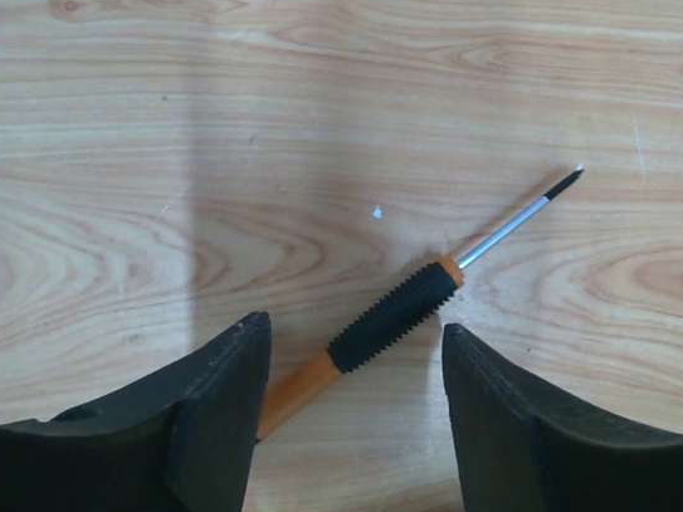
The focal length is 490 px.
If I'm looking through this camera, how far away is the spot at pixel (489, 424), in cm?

9.2

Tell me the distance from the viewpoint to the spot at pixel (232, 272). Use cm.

14.9

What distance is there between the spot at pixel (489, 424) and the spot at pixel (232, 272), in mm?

88

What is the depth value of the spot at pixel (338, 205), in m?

0.149

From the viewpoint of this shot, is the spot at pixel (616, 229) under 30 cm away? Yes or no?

yes

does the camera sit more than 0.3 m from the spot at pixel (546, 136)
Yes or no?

no

